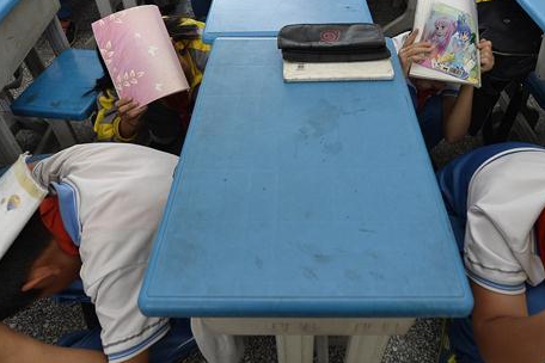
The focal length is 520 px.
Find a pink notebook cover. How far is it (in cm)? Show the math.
Location: (139, 54)
Endpoints: (114, 13), (164, 96)
Size in pixels = sqrt((164 - 114)^2 + (96 - 13)^2) = 97 px
True size: about 21.0 cm
Distance = focal length * true size / size in pixels = 520 * 21.0 / 97 = 112.6 cm
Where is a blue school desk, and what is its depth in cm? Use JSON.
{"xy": [304, 228], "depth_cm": 74.1}
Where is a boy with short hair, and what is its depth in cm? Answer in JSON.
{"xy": [109, 275], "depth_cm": 78.3}
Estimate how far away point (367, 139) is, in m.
0.875
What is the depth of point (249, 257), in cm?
70.9
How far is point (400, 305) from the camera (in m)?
0.663
